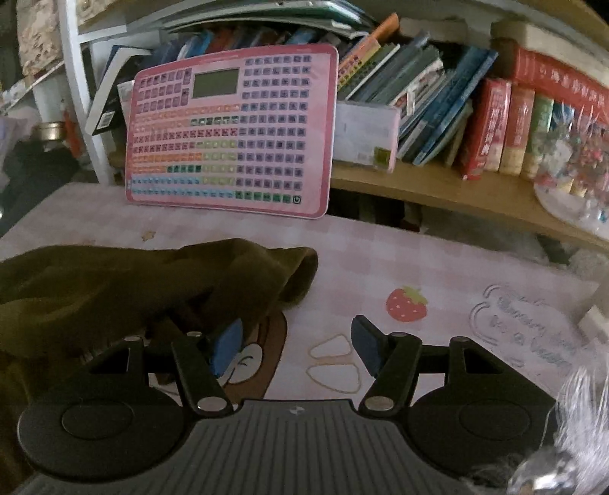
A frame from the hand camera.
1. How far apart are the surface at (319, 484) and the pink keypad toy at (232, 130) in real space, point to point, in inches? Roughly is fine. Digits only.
14
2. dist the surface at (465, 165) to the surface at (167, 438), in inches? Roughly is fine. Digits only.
16
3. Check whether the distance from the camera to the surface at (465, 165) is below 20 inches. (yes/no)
yes
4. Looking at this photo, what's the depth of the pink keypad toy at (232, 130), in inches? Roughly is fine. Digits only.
13
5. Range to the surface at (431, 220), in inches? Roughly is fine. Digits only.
15
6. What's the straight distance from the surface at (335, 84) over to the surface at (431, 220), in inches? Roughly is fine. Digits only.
9
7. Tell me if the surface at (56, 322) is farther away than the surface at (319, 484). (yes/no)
yes
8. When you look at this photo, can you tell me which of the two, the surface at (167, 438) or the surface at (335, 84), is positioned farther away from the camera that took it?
surface at (335, 84)
